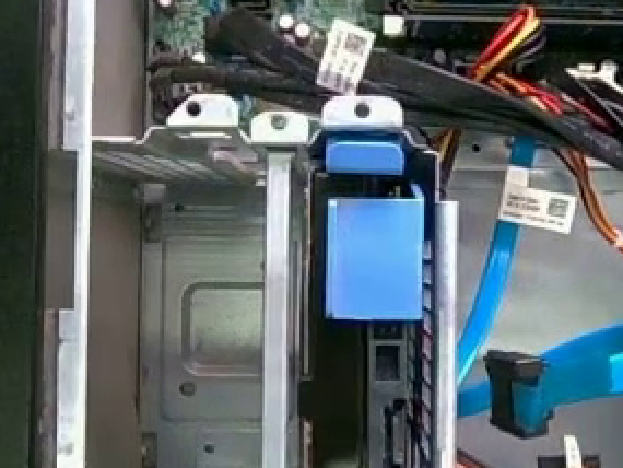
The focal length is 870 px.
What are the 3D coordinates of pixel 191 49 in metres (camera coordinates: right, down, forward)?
(-0.045, -0.069, 0.327)

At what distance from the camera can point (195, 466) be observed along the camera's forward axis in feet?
1.115

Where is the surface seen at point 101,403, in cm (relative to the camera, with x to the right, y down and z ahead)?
(-6.5, 5.3, 27.7)

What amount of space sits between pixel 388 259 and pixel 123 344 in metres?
0.155

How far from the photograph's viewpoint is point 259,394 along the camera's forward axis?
0.340 meters

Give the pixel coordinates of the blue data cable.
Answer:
(600, 364)

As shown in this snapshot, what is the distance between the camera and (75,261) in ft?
0.584

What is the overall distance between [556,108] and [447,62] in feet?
0.189

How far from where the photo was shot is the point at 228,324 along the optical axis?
0.341 meters

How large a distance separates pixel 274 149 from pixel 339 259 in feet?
0.091

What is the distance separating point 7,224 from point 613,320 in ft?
0.816

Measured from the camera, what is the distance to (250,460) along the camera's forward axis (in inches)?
13.35

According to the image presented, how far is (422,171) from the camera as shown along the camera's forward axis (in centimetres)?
19.7

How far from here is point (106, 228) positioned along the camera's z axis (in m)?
0.282

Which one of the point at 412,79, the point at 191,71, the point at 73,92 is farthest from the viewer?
the point at 191,71

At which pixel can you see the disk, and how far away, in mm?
[379, 337], 191 mm

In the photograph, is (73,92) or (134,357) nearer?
(73,92)

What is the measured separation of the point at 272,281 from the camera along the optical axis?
190 millimetres
